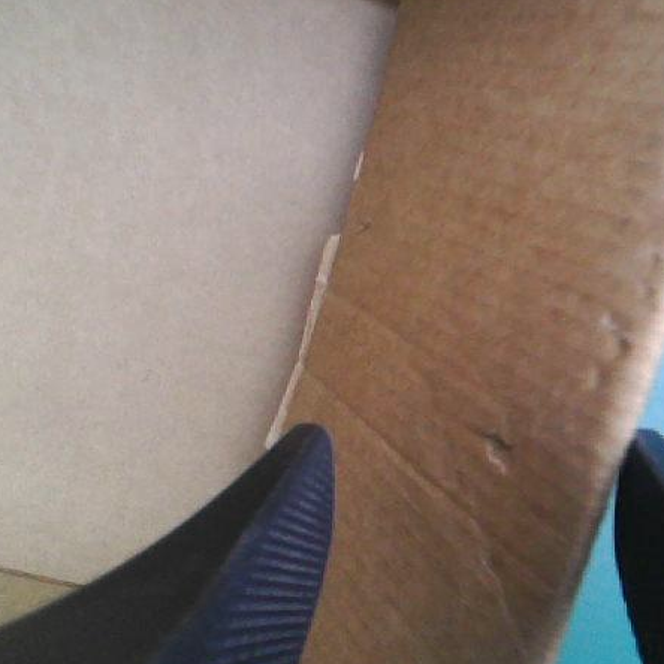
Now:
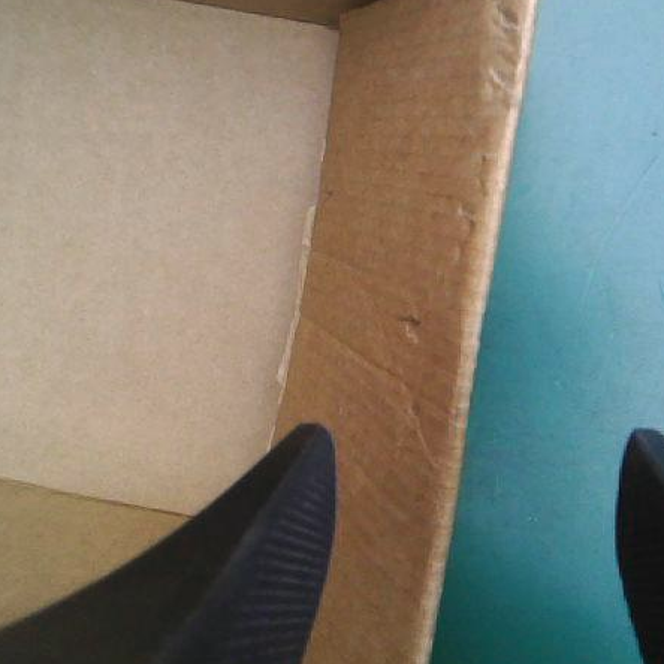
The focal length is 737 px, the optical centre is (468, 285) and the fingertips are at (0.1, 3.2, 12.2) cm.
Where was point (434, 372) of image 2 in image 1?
[534, 525]
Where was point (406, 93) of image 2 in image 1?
[517, 129]
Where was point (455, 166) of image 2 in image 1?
[602, 256]
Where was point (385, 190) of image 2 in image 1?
[466, 252]
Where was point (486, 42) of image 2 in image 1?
out of view
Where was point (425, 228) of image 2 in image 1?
[537, 325]
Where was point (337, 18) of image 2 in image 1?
out of view
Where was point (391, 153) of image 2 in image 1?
[481, 205]
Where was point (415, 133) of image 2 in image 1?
[530, 190]
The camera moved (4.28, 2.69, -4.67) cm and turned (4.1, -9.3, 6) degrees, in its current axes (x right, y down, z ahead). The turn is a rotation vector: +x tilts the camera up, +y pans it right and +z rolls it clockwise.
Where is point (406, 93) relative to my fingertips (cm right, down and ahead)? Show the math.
Same point in image 1: (517, 129)
Lens distortion: small
Corrected for the turn = (517, 129) rotated by (-4.1, 9.3, -6) degrees = (624, 170)
Disparity in x = 624 - 406 = 218 px
Pixels from centre = 624 - 468 = 156 px
Depth = (focal length * move right - pixels from centre * move ahead) / disparity = (737 * 4.28 - 156 * (-4.67)) / 218 = (3154.36 - (-728.52)) / 218 = 3882.88 / 218 = 17.8 cm
Right of the camera = (x - centre x) * depth / focal length = (406 - 468) * 17.8 / 737 = -1.5 cm
Down from the camera = (y - centre y) * depth / focal length = (93 - 285) * 17.8 / 737 = -4.6 cm
Offset = (right, down, depth) - fingertips = (-1.5, -4.6, 17.8) - (0.1, 3.2, 12.2) = (-1.6, -7.8, 5.6) cm
Between the fingers? no
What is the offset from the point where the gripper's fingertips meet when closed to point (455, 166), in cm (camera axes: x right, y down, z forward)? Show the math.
Same point in image 1: (602, 256)
Lens distortion: small
Corrected for the turn = (602, 256) rotated by (-4.1, 9.3, -6) degrees = (729, 288)
Disparity in x = 729 - 455 = 274 px
Pixels from centre = 729 - 468 = 261 px
Depth = (focal length * move right - pixels from centre * move ahead) / disparity = (737 * 4.28 - 261 * (-4.67)) / 274 = (3154.36 - (-1218.87)) / 274 = 4373.23 / 274 = 16.0 cm
Right of the camera = (x - centre x) * depth / focal length = (455 - 468) * 16.0 / 737 = -0.3 cm
Down from the camera = (y - centre y) * depth / focal length = (166 - 285) * 16.0 / 737 = -2.6 cm
Offset = (right, down, depth) - fingertips = (-0.3, -2.6, 16.0) - (0.1, 3.2, 12.2) = (-0.4, -5.8, 3.8) cm
Between the fingers? no
